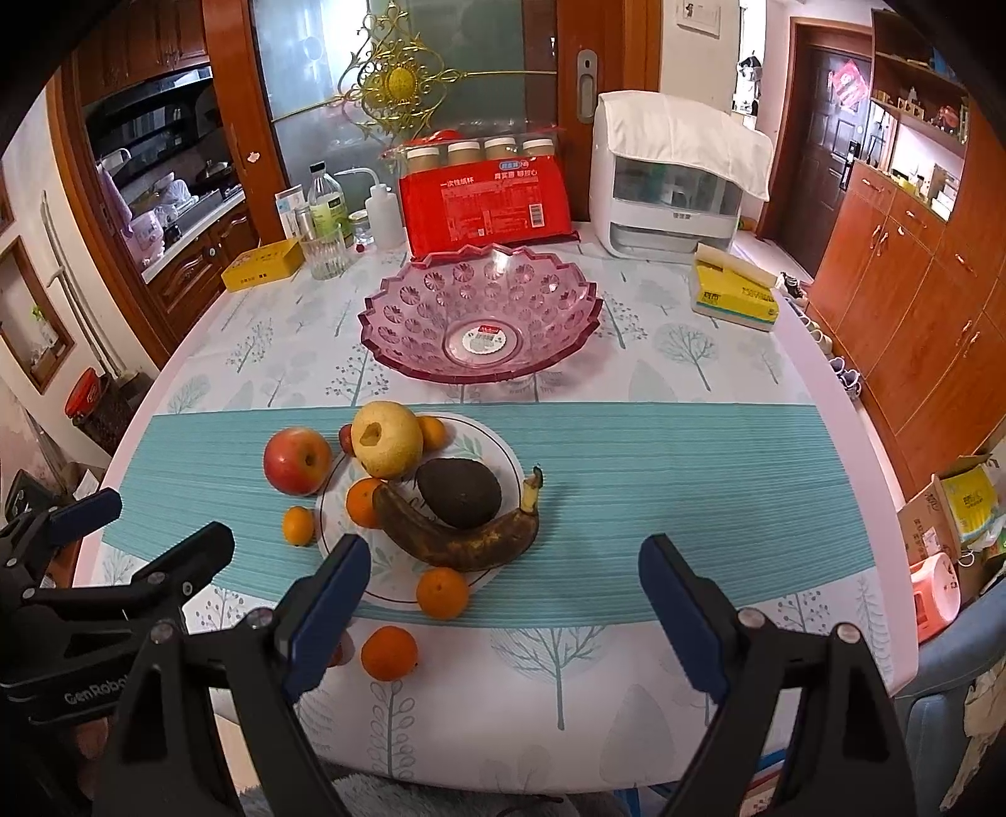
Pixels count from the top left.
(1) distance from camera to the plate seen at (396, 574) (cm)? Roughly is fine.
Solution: The camera is 30 centimeters from the plate seen at (396, 574).
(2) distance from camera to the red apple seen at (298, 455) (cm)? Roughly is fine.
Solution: The camera is 32 centimeters from the red apple seen at (298, 455).
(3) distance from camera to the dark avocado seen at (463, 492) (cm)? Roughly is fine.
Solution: The camera is 30 centimeters from the dark avocado seen at (463, 492).
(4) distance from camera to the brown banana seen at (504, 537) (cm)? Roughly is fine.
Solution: The camera is 28 centimeters from the brown banana seen at (504, 537).
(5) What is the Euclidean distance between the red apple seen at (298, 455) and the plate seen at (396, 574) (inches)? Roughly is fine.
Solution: approx 5 inches
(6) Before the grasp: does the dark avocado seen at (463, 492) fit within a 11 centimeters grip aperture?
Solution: Yes
